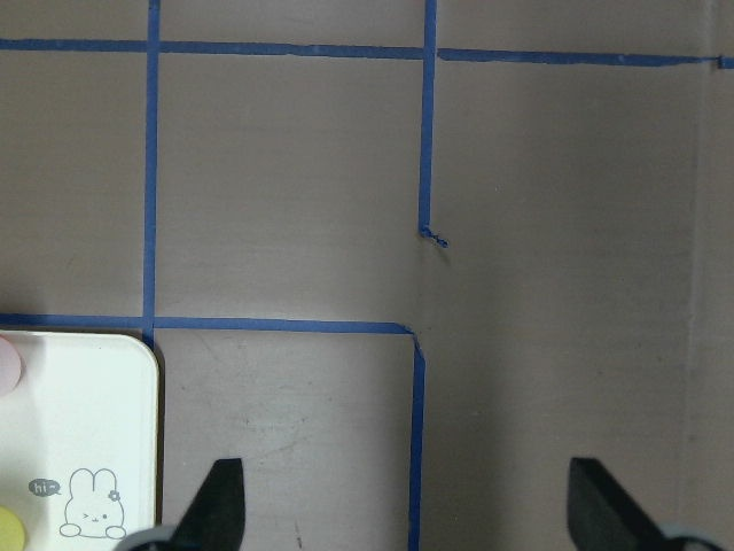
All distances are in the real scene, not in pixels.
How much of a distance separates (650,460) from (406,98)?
0.389m

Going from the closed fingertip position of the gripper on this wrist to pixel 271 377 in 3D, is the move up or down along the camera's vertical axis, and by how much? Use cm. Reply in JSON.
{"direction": "down", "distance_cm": 3.1}

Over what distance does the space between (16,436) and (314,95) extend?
403 millimetres

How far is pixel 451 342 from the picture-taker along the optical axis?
0.472 meters

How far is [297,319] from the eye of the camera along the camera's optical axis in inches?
18.58

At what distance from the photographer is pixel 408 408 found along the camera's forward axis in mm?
474

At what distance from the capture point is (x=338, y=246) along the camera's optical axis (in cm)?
47.0

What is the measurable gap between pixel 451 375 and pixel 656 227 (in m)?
0.223

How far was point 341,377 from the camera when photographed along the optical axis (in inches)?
18.63

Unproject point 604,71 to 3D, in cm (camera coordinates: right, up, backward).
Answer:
(20.6, 18.0, -46.4)

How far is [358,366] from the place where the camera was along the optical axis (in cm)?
47.3

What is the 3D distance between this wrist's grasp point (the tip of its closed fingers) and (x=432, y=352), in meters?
0.315

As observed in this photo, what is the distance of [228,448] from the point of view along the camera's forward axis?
47.5cm

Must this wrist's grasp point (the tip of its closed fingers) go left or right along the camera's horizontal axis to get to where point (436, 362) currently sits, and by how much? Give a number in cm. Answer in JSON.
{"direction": "right", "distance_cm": 4.7}

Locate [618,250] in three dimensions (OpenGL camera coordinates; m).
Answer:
(0.219, 0.024, -0.469)

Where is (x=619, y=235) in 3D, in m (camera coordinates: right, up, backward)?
(0.220, 0.037, -0.469)

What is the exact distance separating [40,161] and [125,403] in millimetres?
227

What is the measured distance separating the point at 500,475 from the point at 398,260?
213 millimetres

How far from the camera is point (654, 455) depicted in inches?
18.67

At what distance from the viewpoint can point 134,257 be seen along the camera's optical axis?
0.471 m

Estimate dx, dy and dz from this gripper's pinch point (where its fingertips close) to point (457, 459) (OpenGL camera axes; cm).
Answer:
(6.5, -10.5, -31.5)

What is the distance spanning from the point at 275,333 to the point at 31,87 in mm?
305
